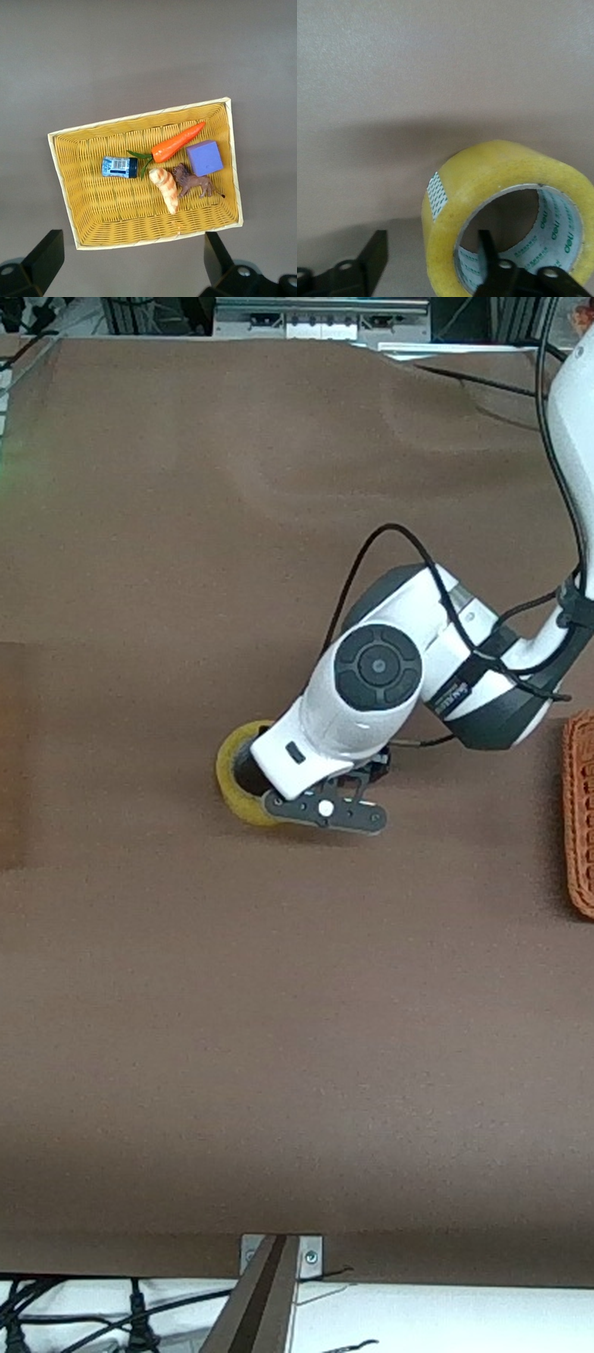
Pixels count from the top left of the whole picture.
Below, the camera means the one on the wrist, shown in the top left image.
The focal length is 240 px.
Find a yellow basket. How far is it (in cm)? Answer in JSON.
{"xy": [77, 217], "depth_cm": 55.6}
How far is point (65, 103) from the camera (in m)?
0.56
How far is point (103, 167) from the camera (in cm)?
53.5
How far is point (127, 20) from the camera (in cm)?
53.2
